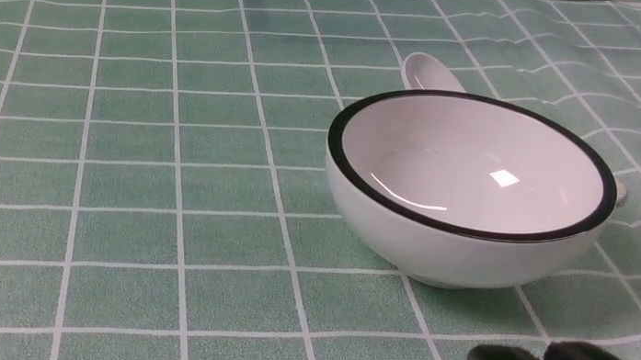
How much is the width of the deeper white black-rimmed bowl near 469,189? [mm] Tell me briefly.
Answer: Measured across, the deeper white black-rimmed bowl near 469,189 comes to 110 mm.
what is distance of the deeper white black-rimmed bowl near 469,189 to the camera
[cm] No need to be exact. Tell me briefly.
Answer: The deeper white black-rimmed bowl near 469,189 has a depth from the camera of 37 cm.
